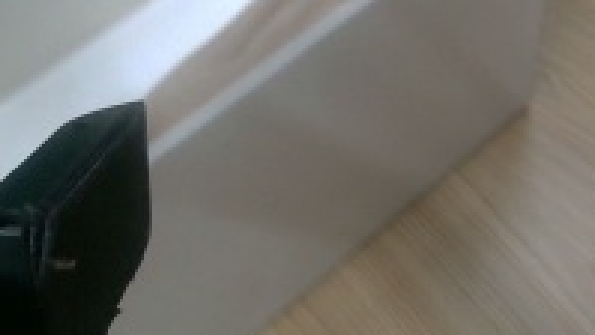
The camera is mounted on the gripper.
Question: Can you tell how far point 240,177 is from the camera?
Answer: 19.9 cm

Question: What is the direct line distance between point 234,231 and the box at 363,124?
Answer: 5.6 cm

Question: What's the distance between point 384,306 and point 506,297?
Answer: 5.1 cm

Question: Check whether point 234,231 lies at a greater depth than point 10,82.
Answer: Nope

Question: what depth is point 133,163 at
Answer: 9.0 cm

Question: How far into the scene is point 73,228, counting from the camera?
Answer: 7.4 cm

